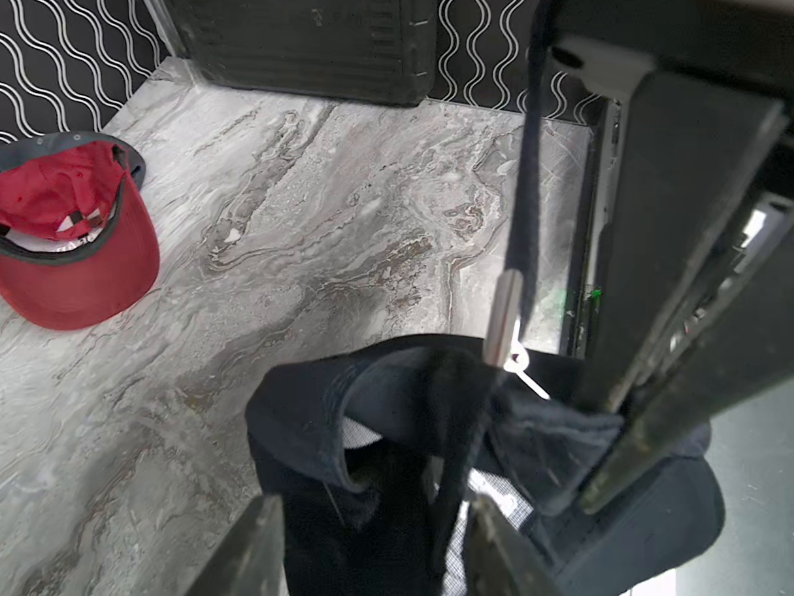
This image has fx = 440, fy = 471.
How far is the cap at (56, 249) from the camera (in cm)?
53.7
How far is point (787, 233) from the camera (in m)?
0.075
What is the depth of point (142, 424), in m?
0.441
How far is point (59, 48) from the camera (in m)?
0.626
